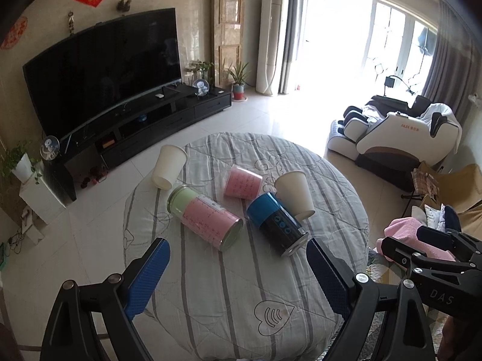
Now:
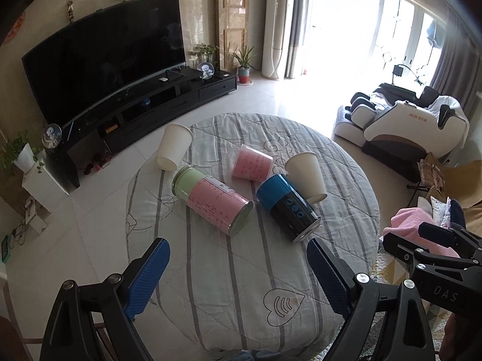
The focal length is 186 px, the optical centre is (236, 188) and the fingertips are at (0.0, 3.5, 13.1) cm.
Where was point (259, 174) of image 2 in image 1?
[249, 192]
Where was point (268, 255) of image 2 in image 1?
[258, 269]
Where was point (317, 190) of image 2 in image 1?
[305, 207]
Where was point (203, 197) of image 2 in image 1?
[196, 215]
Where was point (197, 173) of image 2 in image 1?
[191, 192]
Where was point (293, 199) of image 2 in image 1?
[281, 216]
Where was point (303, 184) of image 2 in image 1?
[291, 202]
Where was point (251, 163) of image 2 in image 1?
[242, 183]
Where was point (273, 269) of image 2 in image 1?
[263, 282]
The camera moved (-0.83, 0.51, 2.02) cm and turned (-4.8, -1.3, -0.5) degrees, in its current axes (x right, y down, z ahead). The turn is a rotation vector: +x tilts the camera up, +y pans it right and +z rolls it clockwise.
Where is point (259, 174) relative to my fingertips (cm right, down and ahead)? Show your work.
Same point in image 1: (249, 192)
Lens distortion: small
Corrected for the turn = (249, 192) rotated by (4.8, 1.3, 0.5) degrees = (253, 177)
Disparity in x = 253 - 259 = -6 px, too small to triangulate
Depth: about 34.5 cm
Right of the camera: about 4.1 cm
Down from the camera: about -2.6 cm
From the fingertips = (right, down, depth) - fingertips = (4.1, -2.6, 34.5) - (0.0, 3.5, 13.1) = (4.1, -6.1, 21.4) cm
Would closing now pinch that exact spot? no
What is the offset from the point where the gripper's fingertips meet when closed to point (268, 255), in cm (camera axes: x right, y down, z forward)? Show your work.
Same point in image 1: (258, 269)
Lens distortion: small
Corrected for the turn = (258, 269) rotated by (4.8, 1.3, 0.5) degrees = (261, 251)
Disparity in x = 261 - 268 = -7 px, too small to triangulate
Depth: about 28.9 cm
Right of the camera: about 5.2 cm
Down from the camera: about 11.1 cm
From the fingertips = (right, down, depth) - fingertips = (5.2, 11.1, 28.9) - (0.0, 3.5, 13.1) = (5.2, 7.6, 15.8) cm
Would closing now pinch that exact spot? no
